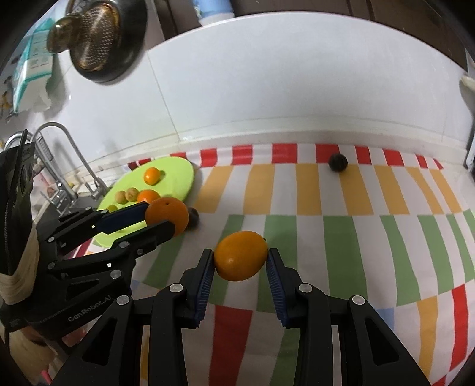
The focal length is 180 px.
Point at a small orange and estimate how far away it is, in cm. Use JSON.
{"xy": [241, 254], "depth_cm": 10.7}
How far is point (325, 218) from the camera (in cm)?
19.8
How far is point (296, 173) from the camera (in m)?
0.264
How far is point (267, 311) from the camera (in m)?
0.142
